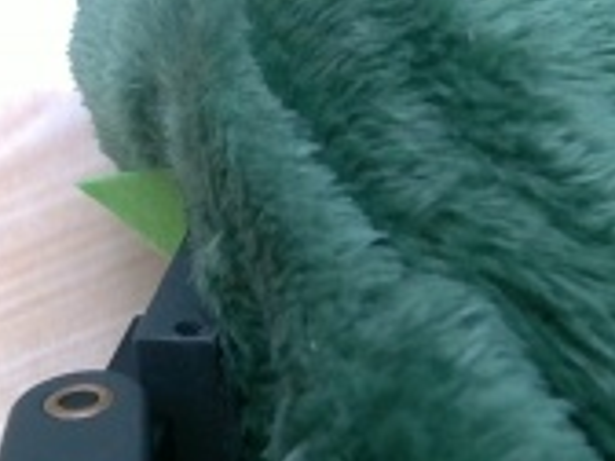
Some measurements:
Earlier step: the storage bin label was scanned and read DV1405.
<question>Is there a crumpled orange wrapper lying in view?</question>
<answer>No, there is no crumpled orange wrapper in view.</answer>
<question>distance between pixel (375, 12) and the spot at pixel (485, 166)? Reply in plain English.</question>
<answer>The vector from pixel (375, 12) to the spot at pixel (485, 166) has a length of 0.017 m.</answer>
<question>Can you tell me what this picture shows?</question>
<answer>A fluffy dark green fabric item fills most of the view, with a bright green pointed piece and part of a black gripper beside it over a pale wood-like surface.</answer>
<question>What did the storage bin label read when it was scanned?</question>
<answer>The storage bin label read DV1405.</answer>
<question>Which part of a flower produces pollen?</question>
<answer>The anther, part of the stamen</answer>
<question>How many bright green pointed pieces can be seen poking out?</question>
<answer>There is one bright green pointed piece.</answer>
